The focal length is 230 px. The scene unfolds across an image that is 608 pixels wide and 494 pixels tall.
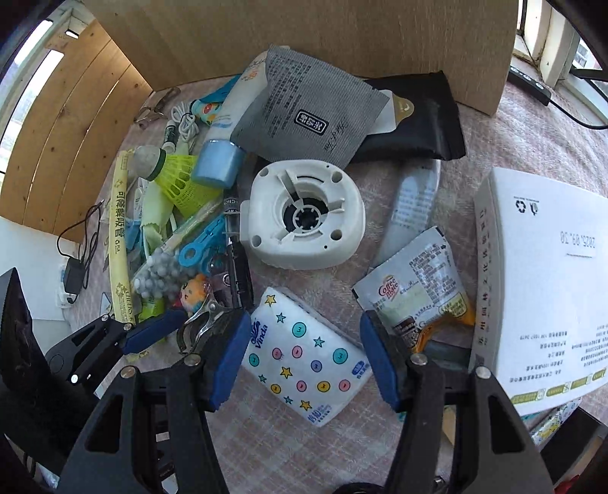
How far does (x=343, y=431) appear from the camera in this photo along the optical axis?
0.393 ft

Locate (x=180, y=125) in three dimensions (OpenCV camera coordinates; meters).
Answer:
(-0.141, -0.145, 0.210)

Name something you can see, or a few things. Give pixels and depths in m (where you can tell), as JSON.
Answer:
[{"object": "patterned tissue pack", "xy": [304, 359], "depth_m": 0.110}, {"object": "white box", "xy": [547, 281]}]

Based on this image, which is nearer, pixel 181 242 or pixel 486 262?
pixel 486 262

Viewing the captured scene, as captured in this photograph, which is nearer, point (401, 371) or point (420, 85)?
point (401, 371)

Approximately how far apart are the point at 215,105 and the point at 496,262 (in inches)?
10.40

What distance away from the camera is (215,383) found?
6.6cm

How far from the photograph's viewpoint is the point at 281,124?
0.12 meters

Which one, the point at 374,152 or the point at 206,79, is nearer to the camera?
the point at 374,152

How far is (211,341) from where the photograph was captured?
0.09m

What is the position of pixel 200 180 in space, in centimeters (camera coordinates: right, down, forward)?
(-7.4, -5.1, 14.9)

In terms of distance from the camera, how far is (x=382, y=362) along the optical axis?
79mm

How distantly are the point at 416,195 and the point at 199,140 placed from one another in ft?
0.71

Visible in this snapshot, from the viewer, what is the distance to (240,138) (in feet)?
0.43

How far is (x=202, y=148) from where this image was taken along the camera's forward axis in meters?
0.14

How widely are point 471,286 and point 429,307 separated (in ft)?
0.12

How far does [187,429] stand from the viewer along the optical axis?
0.04 metres

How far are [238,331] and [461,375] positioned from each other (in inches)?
3.73
